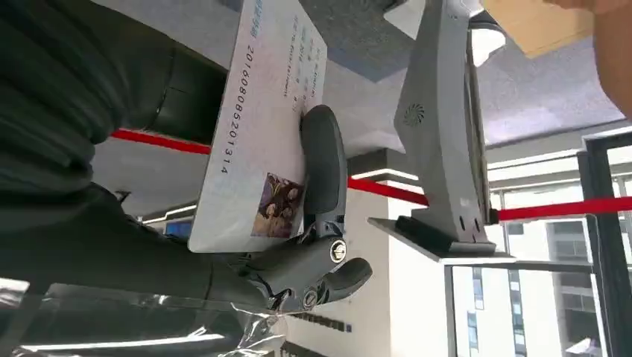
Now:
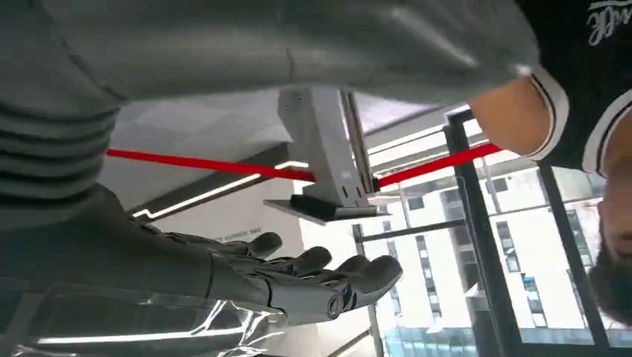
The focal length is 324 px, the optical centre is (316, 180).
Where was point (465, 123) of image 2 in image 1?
[609, 151]
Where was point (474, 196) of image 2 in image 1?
[608, 240]
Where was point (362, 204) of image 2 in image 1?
[480, 240]
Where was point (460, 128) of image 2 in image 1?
[602, 156]
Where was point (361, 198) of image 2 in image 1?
[480, 232]
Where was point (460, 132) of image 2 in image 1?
[601, 161]
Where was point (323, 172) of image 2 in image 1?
[440, 198]
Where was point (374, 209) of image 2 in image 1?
[492, 247]
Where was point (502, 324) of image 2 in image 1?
out of view
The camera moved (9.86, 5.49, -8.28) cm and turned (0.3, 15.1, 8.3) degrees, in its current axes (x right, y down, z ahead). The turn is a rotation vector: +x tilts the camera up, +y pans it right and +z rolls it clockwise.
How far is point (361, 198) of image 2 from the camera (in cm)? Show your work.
Match in image 1: (480, 232)
Lens distortion: small
Without the rotation = (480, 232) rotated by (-0.3, -15.1, -8.3) degrees = (389, 213)
Shift in x = 389 - 361 = 28 px
Pixels from centre = 389 - 316 = 73 px
Depth = (focal length * move right - pixels from centre * move ahead) / shift = (324 * 9.86 - 73 * (-8.28)) / 28 = (3194.64 - (-604.44)) / 28 = 3799.08 / 28 = 135.7 cm
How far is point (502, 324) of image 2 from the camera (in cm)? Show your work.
Match in image 1: out of view, so can't triangulate
Depth by eye: about 295.4 cm
